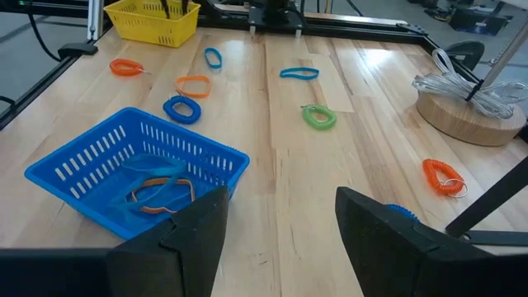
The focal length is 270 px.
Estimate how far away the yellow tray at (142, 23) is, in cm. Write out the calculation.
True span ≈ 16.2 cm
Opposite edges: (110, 17), (196, 25)
Apparent span = √((196 - 110)² + (25 - 17)²) = 86 px
Depth = focal length × true span / apparent span = 270 × 16.2 / 86 = 50.9 cm
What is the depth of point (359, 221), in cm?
8.5
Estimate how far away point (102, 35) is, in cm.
54.3
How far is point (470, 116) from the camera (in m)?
0.38
